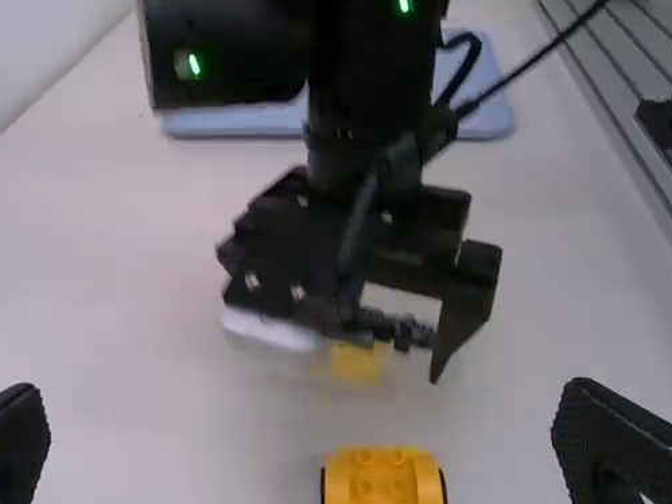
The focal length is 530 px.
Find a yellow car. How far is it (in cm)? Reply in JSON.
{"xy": [384, 493], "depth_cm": 25.2}
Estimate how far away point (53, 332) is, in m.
0.375
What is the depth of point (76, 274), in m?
0.421
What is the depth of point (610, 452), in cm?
7.9
